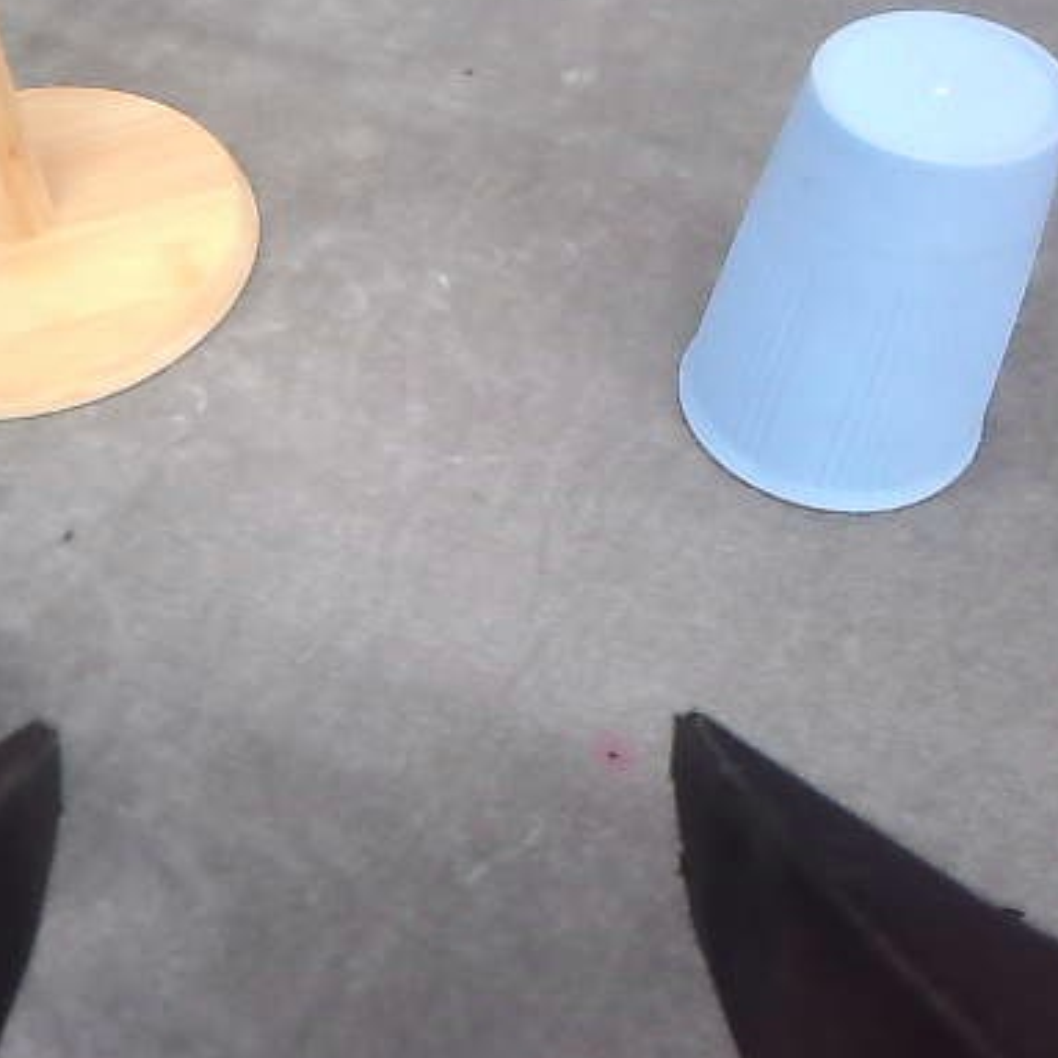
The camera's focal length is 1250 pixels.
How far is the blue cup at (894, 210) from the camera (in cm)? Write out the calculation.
Physical size ≈ 12.6 cm
Opposite edges: (798, 500), (959, 15)
Size in pixels = √((959 - 798)² + (500 - 15)²) = 511 px
Depth = focal length × physical size / size in pixels = 1250 × 12.6 / 511 = 30.8 cm
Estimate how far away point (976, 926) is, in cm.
8.5
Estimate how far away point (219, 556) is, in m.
0.344
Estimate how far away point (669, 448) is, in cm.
36.0
